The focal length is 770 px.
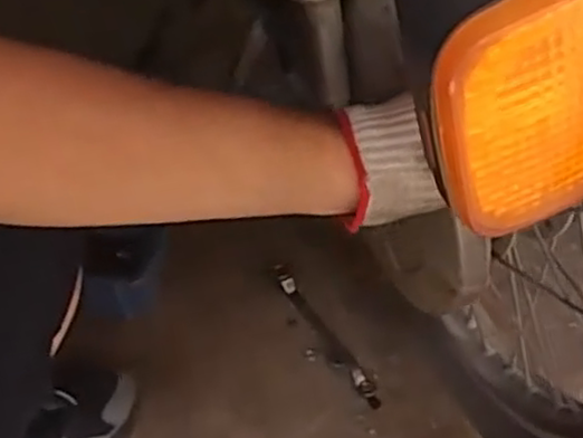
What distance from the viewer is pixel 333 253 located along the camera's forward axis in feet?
2.93

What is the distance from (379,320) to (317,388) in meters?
0.10

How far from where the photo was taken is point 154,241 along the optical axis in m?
0.93

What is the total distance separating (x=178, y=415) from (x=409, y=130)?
0.55m

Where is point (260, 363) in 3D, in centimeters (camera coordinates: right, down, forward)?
(-3.4, 16.1, 85.3)

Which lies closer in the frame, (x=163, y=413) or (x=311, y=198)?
(x=311, y=198)

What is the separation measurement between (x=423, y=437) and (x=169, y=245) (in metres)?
0.37

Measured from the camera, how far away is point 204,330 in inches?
34.55

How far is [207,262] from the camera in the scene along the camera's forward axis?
0.92 metres

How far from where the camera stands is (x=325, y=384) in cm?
83.1

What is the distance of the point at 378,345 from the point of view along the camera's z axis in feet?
2.80

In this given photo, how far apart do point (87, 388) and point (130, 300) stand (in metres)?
0.12

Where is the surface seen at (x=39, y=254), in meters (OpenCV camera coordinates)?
(-0.157, 0.024, 0.512)

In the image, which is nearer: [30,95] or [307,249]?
[30,95]

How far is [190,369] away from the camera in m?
0.85

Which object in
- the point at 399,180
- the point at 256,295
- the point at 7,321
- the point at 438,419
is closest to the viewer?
the point at 399,180

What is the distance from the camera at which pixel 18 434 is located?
501 mm

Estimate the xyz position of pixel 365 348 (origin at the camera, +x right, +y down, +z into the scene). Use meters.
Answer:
(0.084, 0.146, 0.858)

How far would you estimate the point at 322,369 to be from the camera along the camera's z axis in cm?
84.4

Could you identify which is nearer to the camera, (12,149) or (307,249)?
(12,149)

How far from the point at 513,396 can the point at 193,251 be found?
42.2cm

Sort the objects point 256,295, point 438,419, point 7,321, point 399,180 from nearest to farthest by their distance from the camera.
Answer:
1. point 399,180
2. point 7,321
3. point 438,419
4. point 256,295

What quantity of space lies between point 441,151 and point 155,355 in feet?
2.38
